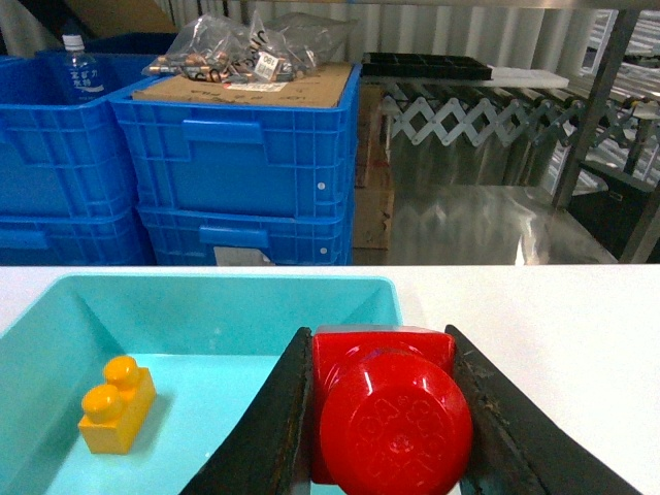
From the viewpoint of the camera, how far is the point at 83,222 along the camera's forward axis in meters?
0.591

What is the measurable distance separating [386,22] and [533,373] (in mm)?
1820

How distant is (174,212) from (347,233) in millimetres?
303

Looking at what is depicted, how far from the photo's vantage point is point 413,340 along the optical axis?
90 millimetres

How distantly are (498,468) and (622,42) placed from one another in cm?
139.7

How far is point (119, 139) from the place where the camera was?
1.916 ft

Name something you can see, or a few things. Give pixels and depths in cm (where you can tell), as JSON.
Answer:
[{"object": "blue box", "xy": [205, 279]}, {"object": "shelf", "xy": [592, 112], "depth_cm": 118.0}, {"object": "red block", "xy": [388, 411], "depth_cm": 6.9}]

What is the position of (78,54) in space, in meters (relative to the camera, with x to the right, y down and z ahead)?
(-0.495, -0.394, 0.797)

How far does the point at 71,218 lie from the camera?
59.4cm

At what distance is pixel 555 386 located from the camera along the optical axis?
1.399 ft

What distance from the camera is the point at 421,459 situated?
6.7 centimetres

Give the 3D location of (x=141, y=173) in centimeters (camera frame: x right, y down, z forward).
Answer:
(-28.0, -12.2, 59.8)

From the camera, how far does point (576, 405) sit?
40.7 centimetres

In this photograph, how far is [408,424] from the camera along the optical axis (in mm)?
71

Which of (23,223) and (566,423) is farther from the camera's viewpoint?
(23,223)

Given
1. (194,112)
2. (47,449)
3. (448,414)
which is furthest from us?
(194,112)

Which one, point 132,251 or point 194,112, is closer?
point 194,112

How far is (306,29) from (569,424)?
2.535ft
